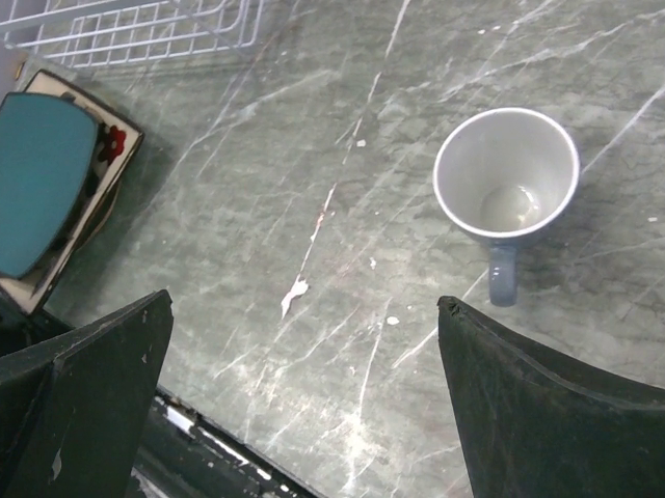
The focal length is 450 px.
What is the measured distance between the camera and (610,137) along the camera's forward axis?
292 mm

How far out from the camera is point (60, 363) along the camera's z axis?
0.281ft

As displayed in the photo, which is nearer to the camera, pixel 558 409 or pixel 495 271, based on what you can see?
pixel 558 409

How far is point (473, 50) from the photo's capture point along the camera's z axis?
34.1cm

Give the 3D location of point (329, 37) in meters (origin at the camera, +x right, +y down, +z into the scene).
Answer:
(-0.003, -0.187, 0.396)

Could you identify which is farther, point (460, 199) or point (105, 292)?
point (105, 292)

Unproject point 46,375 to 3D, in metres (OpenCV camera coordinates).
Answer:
(-0.053, 0.023, 0.081)

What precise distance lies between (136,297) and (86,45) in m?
0.34

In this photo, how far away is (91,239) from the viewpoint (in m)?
0.47

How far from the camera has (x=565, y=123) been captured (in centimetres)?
30.6

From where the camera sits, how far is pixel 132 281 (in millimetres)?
431

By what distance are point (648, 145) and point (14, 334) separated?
1.833 feet

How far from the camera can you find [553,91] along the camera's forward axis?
312mm

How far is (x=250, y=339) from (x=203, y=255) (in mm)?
92

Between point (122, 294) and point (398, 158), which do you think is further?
point (122, 294)

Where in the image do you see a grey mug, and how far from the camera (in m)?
(506,171), 0.290 m

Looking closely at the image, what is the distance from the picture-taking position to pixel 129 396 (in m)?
0.12
